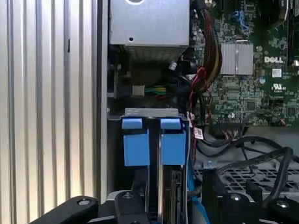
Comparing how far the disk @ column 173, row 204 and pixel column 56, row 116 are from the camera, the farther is pixel column 56, row 116.
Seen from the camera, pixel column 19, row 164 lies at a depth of 36.4 cm.
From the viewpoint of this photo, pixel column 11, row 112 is 35.9 cm away.
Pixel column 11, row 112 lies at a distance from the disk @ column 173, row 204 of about 26.3 cm.
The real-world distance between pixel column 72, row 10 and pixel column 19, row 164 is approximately 22.8 cm.
